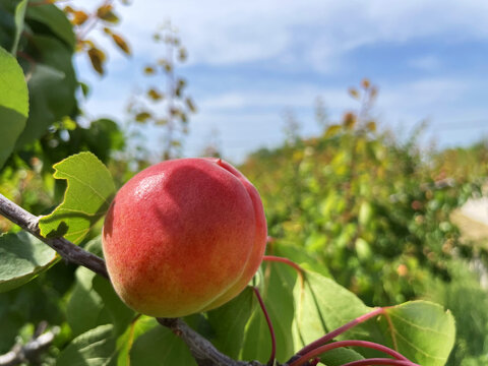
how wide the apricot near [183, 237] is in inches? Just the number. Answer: 1.9
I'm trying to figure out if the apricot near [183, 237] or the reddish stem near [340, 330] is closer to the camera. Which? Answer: apricot
